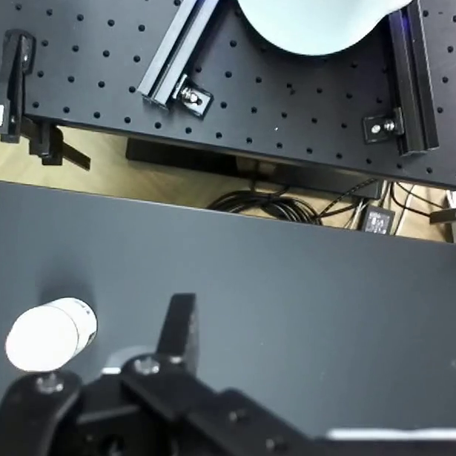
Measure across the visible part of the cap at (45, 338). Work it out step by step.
Actual size ≈ 6.0 cm
Edges: (6, 338), (78, 338)
Apparent size = 78 - 6 = 72 px
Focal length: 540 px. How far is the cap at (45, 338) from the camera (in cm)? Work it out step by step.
Distance from the camera = focal length · actual size / apparent size = 540 · 6.0 / 72 = 45.0 cm
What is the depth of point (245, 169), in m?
1.295
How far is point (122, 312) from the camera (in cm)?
54.6
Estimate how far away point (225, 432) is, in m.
0.087
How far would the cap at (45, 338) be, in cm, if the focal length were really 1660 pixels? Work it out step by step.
Distance from the camera = focal length · actual size / apparent size = 1660 · 6.0 / 72 = 138.3 cm
